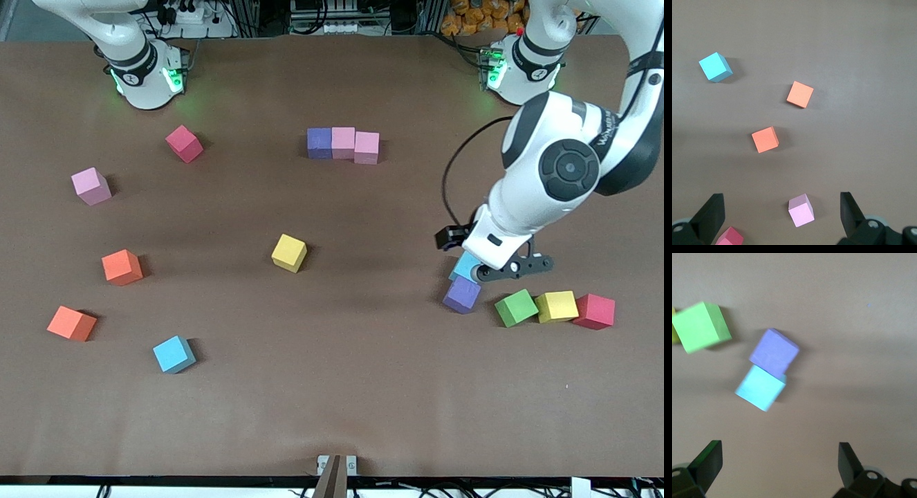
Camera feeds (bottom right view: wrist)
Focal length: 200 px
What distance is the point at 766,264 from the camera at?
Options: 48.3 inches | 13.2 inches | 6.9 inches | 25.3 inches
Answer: 13.2 inches
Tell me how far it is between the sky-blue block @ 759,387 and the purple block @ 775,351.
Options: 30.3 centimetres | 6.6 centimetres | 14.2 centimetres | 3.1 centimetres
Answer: 6.6 centimetres
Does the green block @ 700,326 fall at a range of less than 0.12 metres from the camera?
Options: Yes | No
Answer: No
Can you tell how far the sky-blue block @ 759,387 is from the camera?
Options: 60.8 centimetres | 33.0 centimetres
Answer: 33.0 centimetres
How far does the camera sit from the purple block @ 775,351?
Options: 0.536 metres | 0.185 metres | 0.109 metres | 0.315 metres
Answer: 0.315 metres
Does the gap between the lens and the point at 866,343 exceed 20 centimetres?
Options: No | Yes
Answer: Yes
